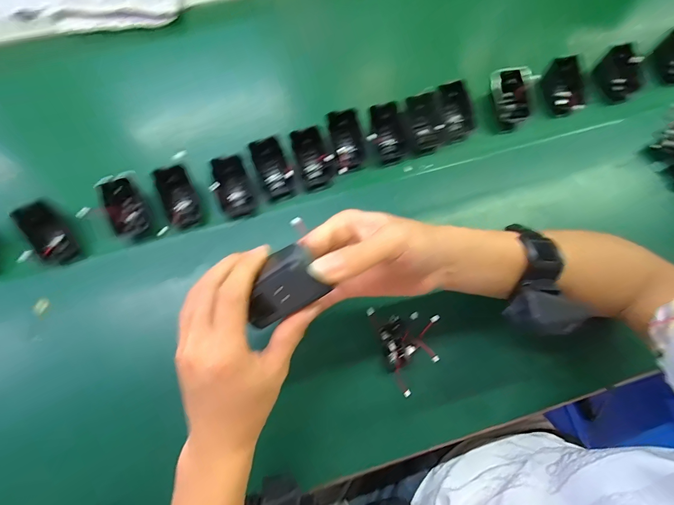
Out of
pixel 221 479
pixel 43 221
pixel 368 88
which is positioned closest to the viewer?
pixel 221 479

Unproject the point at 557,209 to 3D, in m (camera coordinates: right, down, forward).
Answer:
(0.346, -0.067, 0.520)

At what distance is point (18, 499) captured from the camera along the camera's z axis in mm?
786

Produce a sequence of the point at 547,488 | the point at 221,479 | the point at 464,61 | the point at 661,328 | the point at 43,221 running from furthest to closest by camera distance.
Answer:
the point at 464,61 > the point at 43,221 > the point at 547,488 > the point at 661,328 > the point at 221,479

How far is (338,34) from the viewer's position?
43.41 inches

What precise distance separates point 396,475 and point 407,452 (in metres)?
0.099

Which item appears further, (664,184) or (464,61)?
(464,61)

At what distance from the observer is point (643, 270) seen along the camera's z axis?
29.0cm

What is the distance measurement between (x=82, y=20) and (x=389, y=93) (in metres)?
0.918

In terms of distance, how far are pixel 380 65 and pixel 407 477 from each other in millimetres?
1174

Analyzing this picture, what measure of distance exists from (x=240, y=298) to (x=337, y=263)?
0.226 feet

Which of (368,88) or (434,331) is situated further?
(368,88)

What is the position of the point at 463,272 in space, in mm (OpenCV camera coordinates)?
(105, 16, 276)

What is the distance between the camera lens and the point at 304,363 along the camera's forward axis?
0.391 meters

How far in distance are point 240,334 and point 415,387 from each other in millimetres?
240

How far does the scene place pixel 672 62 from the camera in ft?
1.569

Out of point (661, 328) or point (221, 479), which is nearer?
point (221, 479)

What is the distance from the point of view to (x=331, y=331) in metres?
0.399

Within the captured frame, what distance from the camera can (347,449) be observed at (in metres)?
0.364

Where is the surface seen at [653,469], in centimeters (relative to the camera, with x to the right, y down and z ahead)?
(22.0, 15.0, 23.0)

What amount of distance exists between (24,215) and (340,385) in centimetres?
41.1

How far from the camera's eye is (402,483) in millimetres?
419

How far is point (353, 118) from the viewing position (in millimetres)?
425
